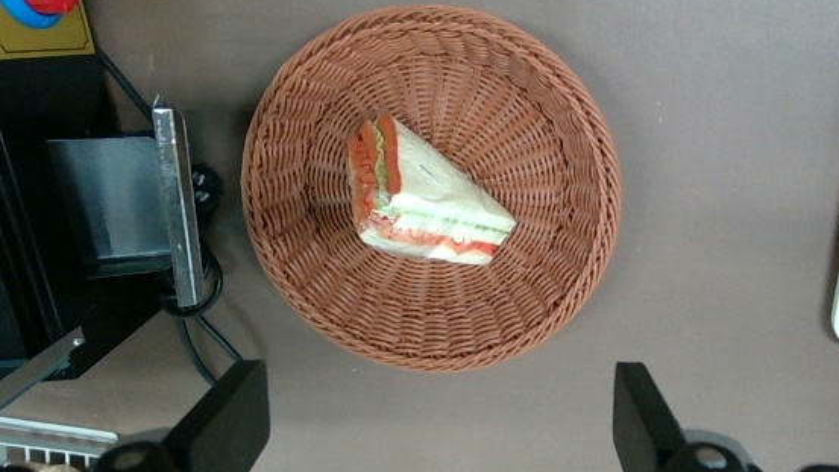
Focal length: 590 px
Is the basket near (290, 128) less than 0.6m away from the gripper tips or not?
Yes.

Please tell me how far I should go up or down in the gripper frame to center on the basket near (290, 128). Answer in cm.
Up by 4.3cm.

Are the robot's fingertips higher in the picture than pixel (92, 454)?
Yes.

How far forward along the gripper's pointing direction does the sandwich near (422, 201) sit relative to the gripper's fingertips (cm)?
Approx. 22.2cm.

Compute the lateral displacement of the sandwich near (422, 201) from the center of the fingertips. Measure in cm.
Left by 3.0cm.

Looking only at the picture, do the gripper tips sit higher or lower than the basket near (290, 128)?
Lower.

